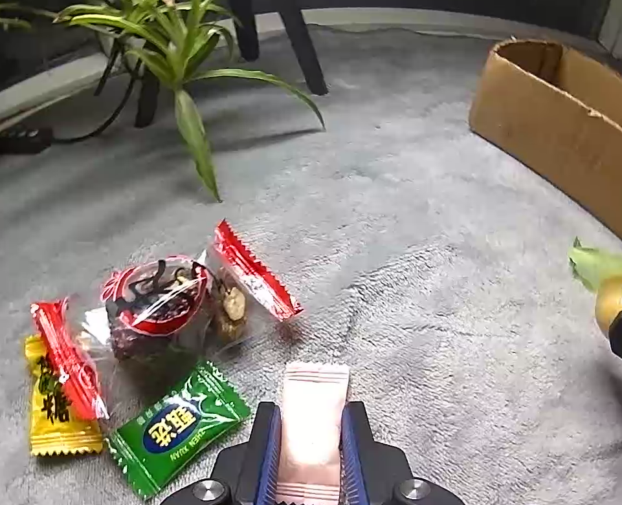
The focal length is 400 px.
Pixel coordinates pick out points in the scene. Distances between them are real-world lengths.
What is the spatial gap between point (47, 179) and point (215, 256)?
0.15 meters

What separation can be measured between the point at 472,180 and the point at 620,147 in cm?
9.3

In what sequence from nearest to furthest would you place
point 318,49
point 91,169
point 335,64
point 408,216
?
1. point 408,216
2. point 91,169
3. point 335,64
4. point 318,49

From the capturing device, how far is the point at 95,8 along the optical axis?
0.15 meters

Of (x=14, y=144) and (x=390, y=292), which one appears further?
(x=14, y=144)

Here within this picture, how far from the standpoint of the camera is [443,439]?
11.8 cm

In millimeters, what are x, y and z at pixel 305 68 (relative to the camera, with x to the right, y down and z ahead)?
(-4, -131, 262)

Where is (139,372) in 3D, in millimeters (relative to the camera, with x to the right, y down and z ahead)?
(-58, 39, 121)

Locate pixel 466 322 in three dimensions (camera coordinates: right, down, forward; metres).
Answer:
(0.063, 0.027, 0.150)

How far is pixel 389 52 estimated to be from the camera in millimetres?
353

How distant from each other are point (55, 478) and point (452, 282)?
17.5cm

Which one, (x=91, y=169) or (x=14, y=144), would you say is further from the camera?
(x=14, y=144)

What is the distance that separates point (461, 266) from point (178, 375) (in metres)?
0.13

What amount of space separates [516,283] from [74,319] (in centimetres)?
18.5

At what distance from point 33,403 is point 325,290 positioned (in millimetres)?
121

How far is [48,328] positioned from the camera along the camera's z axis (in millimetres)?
116

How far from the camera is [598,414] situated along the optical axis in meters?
0.12

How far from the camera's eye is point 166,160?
8.53 inches

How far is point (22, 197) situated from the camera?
199mm

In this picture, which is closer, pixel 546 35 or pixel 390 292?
pixel 390 292

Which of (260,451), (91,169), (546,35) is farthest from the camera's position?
(546,35)

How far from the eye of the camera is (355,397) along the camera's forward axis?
0.421 feet

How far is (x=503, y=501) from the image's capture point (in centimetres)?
10.2
